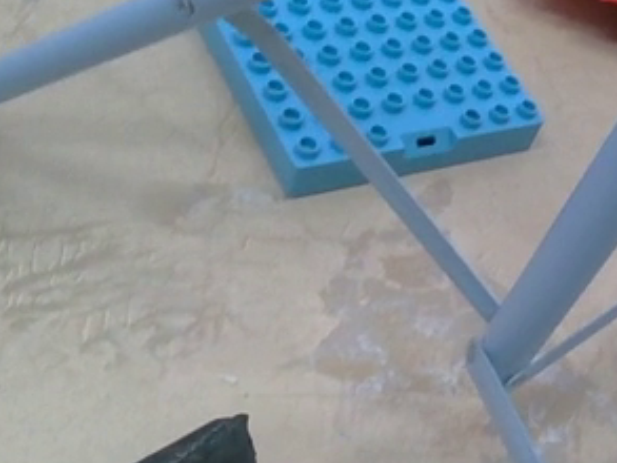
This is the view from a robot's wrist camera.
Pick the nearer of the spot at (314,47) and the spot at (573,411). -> spot at (573,411)
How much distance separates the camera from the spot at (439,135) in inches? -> 16
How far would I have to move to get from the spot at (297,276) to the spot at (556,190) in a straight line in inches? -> 5
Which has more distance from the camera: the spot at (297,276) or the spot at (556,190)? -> spot at (556,190)
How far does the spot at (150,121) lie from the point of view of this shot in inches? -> 16
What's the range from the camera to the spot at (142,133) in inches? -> 15
